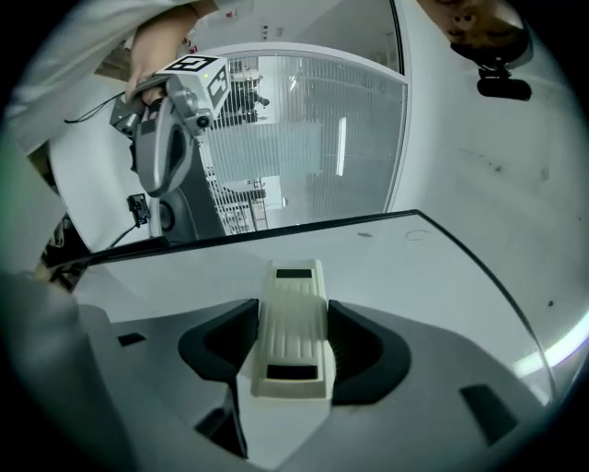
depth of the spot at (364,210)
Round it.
1.10 m
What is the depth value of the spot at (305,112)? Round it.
0.64 m
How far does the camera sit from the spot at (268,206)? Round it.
0.94 m
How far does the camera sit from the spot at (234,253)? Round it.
0.19 m
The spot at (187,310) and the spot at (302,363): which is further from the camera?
The spot at (187,310)
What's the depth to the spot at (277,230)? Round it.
0.23 m
